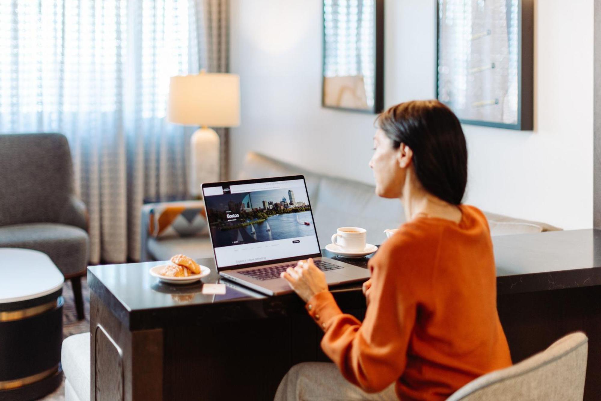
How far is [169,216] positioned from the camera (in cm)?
392

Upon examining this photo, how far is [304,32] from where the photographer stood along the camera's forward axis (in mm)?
4078

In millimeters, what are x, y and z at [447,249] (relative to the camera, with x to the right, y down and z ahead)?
(258, 86, 1205)

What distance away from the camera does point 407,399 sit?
4.23ft

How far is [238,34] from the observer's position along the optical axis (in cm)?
500

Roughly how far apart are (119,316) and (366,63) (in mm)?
2300

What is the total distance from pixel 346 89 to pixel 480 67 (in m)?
1.06

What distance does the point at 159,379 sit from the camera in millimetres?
1337

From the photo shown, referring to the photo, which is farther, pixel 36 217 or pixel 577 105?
pixel 36 217

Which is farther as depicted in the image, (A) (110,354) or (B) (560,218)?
(B) (560,218)

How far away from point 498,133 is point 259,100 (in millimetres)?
2477

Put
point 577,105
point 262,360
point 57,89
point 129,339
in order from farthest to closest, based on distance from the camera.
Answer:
point 57,89
point 577,105
point 262,360
point 129,339

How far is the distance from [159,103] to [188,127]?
28 cm

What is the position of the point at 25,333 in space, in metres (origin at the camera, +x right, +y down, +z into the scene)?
(-1.03, 0.50, 2.57)

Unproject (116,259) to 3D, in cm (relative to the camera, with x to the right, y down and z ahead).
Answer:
(-132, 42, 493)

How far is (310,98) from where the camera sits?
4.06 m

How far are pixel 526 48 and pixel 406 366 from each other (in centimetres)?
148

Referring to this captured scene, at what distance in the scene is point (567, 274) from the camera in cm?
156

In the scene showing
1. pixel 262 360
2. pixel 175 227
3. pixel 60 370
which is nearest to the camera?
pixel 262 360

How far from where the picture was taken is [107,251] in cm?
492

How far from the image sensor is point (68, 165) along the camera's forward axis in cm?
425

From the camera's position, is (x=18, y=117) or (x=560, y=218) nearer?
(x=560, y=218)

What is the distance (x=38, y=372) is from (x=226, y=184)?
4.82 ft
